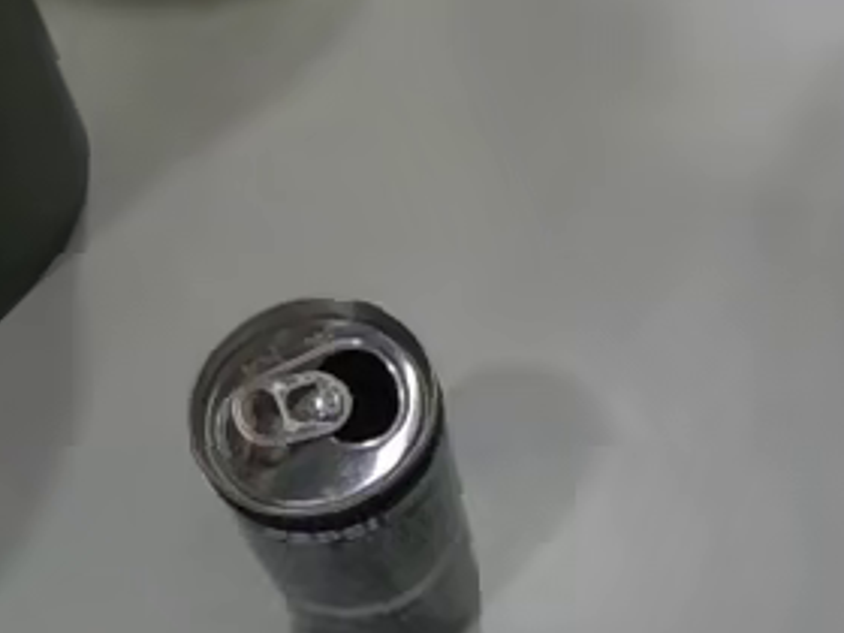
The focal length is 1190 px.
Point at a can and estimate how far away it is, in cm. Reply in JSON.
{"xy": [339, 450], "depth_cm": 24.4}
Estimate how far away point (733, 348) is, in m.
0.37
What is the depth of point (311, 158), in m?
0.42
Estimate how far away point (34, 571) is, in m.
0.35
